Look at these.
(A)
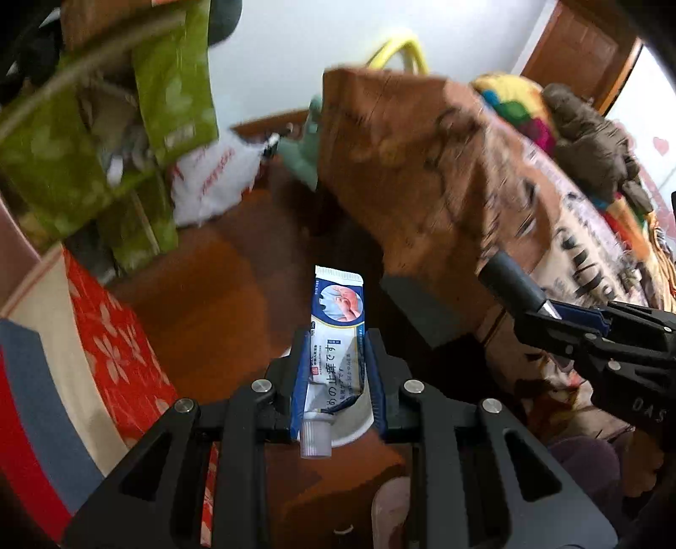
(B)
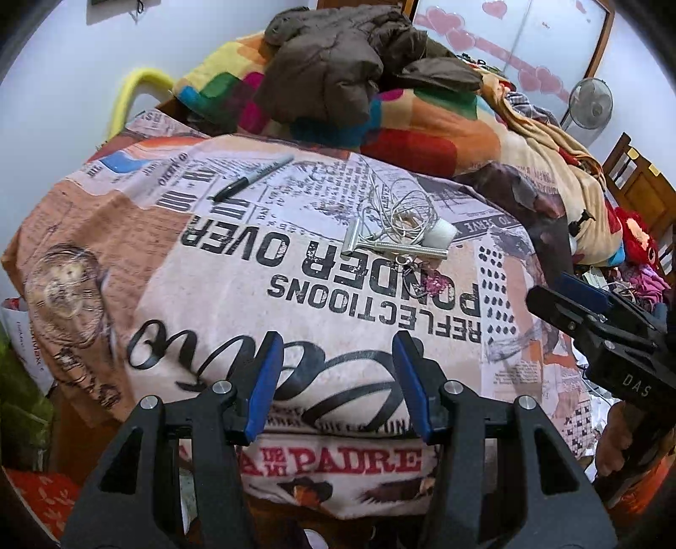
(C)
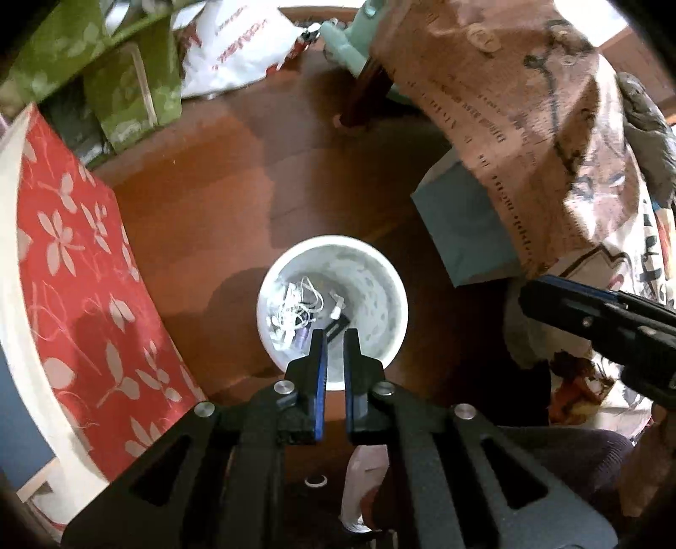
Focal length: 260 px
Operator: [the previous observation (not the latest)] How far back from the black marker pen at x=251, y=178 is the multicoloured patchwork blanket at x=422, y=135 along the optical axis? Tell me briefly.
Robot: I'd say 10.2 cm.
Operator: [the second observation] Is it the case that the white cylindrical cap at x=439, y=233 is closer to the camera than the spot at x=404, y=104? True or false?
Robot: true
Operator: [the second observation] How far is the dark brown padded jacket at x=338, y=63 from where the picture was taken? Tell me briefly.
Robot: Around 27.4 cm.
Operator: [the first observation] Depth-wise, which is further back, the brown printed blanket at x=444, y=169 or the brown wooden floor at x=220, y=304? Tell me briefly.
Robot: Farther: the brown wooden floor
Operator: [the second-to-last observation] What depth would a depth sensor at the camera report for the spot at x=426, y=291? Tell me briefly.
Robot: It's 24.8 cm away.
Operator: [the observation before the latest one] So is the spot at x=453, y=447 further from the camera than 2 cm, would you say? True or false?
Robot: true
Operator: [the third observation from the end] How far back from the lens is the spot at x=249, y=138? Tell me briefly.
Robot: About 92.6 cm from the camera.
